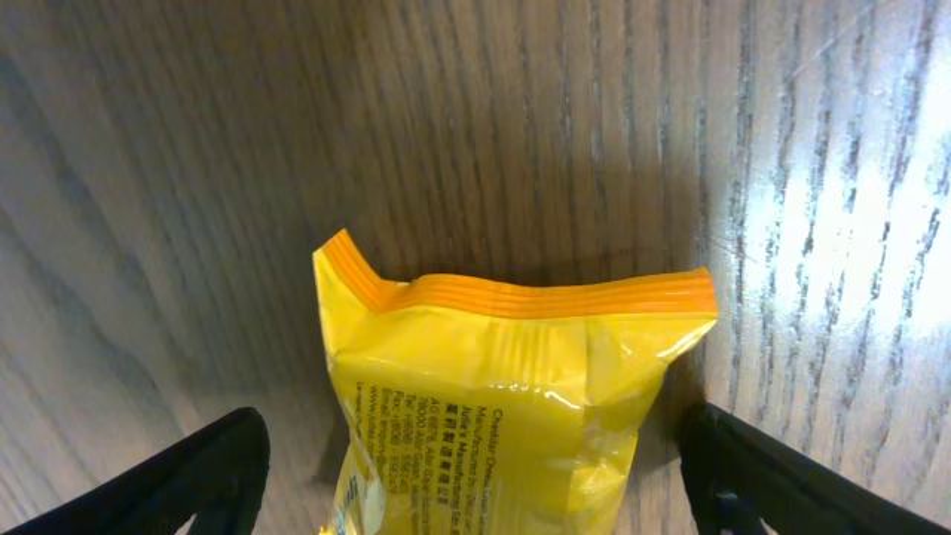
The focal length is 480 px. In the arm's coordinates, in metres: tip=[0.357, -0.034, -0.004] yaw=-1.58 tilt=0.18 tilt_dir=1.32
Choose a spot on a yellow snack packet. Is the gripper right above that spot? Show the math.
Yellow snack packet: at (497, 376)
Where the gripper would land: (470, 442)
Gap right in the picture ≈ 0.007 m
Gap up in the picture ≈ 0.027 m
Picture right, in the arm's axes = (cos(yaw), sin(yaw)) = (cos(-1.58), sin(-1.58)) = (-0.009, -1.000)
Picture up, in the arm's axes = (-sin(yaw), cos(yaw)) = (1.000, -0.009)
Move = gap right · picture right + gap up · picture up = 0.007 · (-0.009, -1.000) + 0.027 · (1.000, -0.009) = (0.027, -0.007) m
Goal = tip + move = (0.357, -0.034) + (0.027, -0.007) = (0.384, -0.041) m
Distance to move = √(0.027² + (-0.007)²) = 0.028 m
Lined up (within 0.02 m)? 0.028 ≥ 0.02, so no
